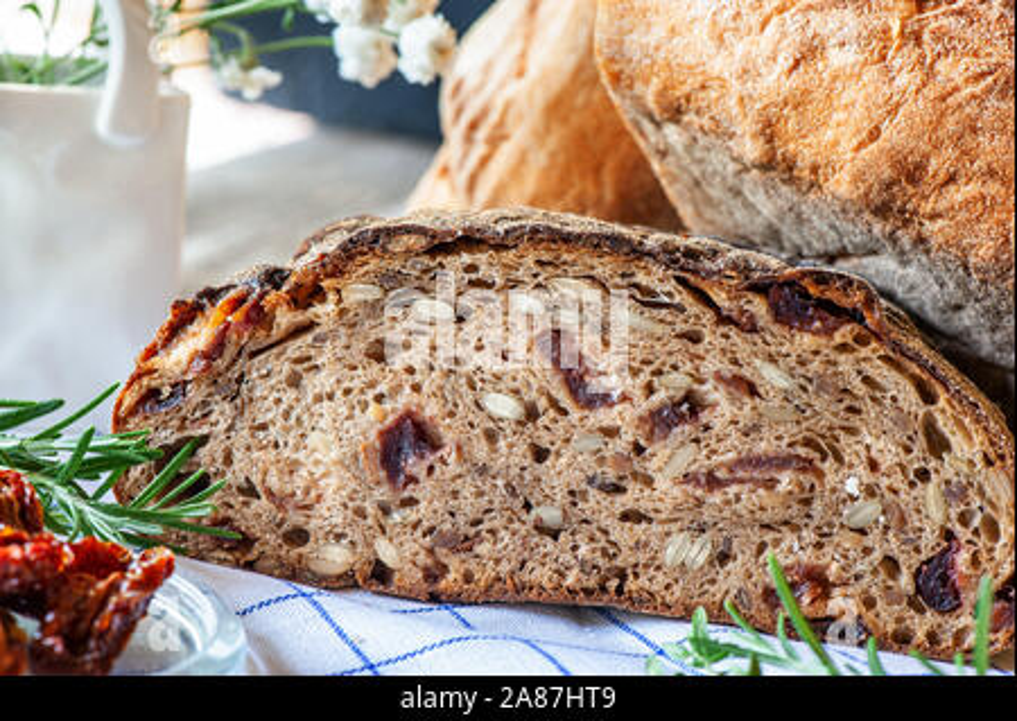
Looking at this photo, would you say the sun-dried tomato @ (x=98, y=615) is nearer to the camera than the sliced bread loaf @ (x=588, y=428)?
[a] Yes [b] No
[a] Yes
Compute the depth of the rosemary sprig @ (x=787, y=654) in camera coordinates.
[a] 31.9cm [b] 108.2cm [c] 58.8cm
[a] 31.9cm
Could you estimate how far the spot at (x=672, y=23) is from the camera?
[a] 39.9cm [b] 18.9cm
[a] 39.9cm
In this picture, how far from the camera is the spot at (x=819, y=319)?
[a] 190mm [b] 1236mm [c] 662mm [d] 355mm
[d] 355mm
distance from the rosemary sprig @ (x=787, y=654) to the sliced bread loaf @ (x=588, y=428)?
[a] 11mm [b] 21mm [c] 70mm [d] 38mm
[c] 70mm
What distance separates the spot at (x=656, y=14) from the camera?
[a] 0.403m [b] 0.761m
[a] 0.403m
